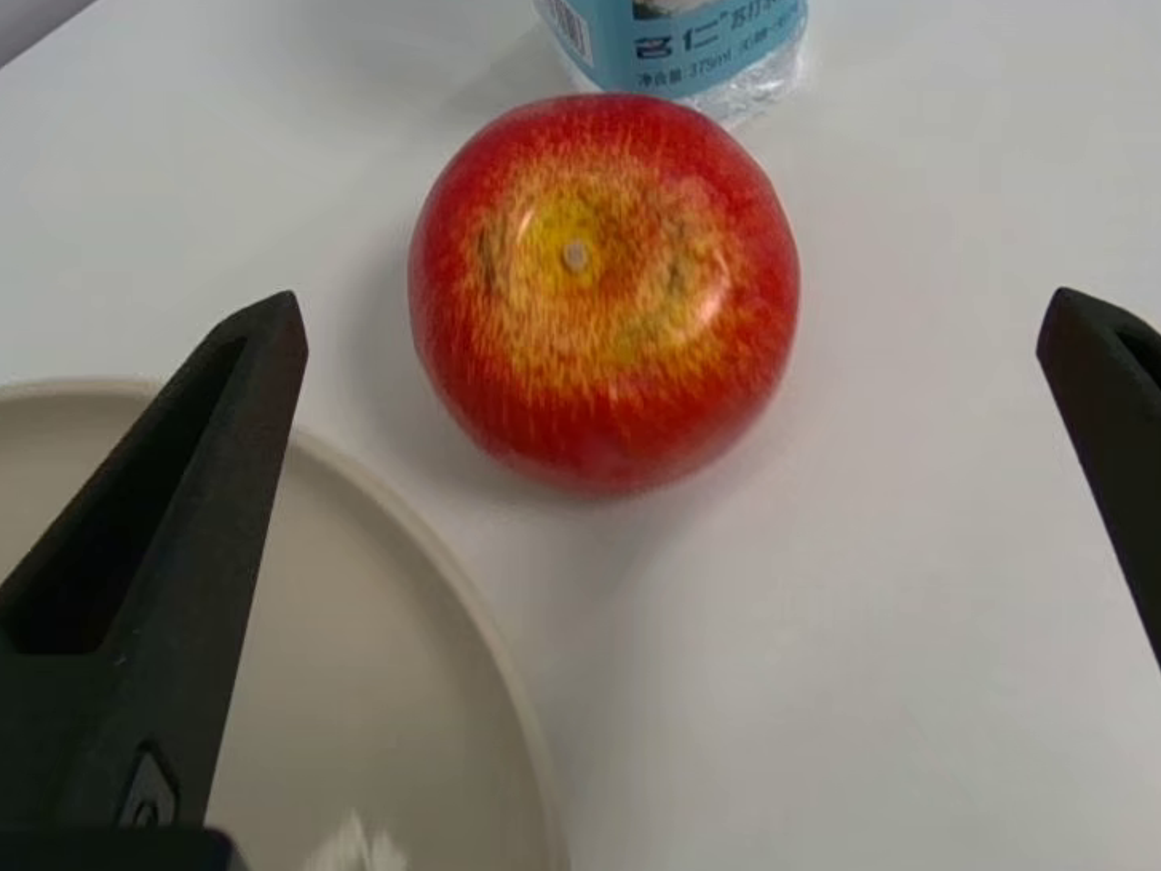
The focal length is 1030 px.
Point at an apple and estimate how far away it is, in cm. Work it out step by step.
Pixel: (607, 291)
Endpoints: (605, 95), (605, 496)
Size in the image = 496 - 95 = 401 px
Physical size ≈ 7.3 cm
Distance = focal length · physical size / size in the image = 1030 · 7.3 / 401 = 18.8 cm
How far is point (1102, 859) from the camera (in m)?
0.20
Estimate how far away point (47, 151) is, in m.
0.28
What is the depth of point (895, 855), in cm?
20.0
